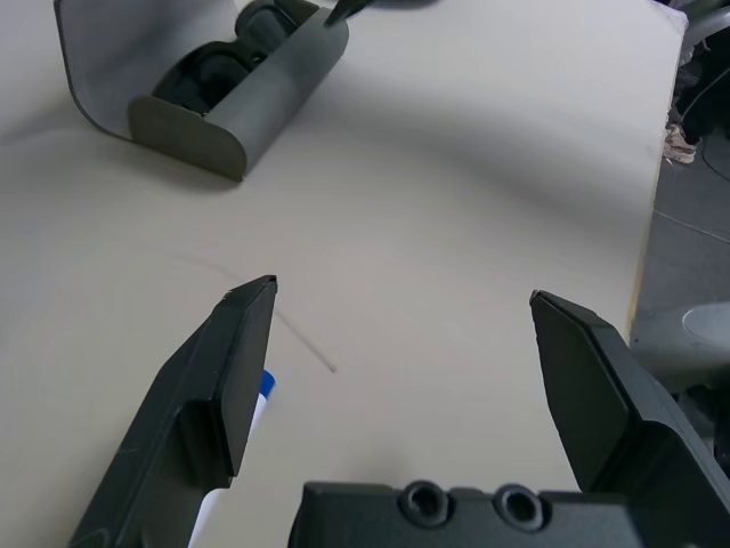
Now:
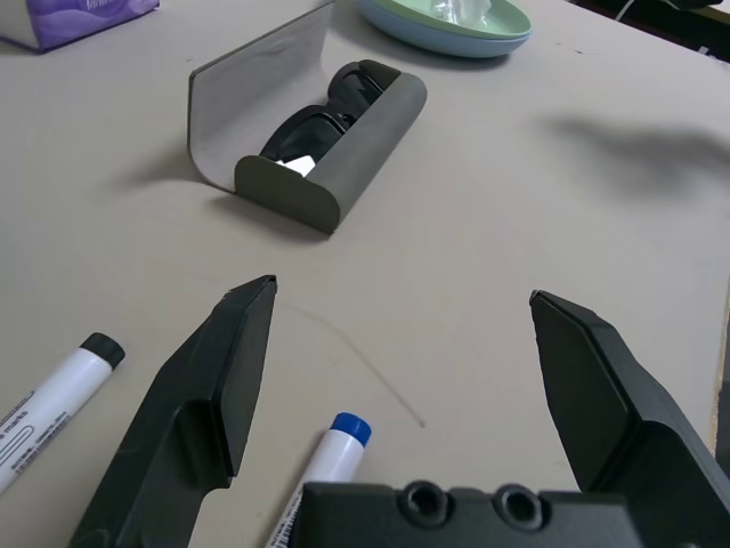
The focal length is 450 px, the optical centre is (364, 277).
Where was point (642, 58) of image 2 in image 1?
[575, 1]
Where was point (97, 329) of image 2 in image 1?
out of view
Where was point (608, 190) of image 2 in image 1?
[534, 132]
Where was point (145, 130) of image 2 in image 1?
[23, 71]
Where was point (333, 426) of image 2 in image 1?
hidden
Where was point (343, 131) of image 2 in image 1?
[251, 70]
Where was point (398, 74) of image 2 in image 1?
[316, 9]
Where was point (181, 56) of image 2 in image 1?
out of view
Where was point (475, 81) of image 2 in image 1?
[403, 21]
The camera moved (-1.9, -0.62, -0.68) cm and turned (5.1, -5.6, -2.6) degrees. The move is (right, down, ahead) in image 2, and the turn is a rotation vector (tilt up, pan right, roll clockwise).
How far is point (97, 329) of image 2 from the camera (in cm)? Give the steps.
Same point in image 1: out of view, so can't triangulate
Depth ≈ 16.8 cm
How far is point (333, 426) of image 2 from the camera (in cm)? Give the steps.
Same point in image 1: hidden, so can't triangulate
Depth ≈ 15.8 cm
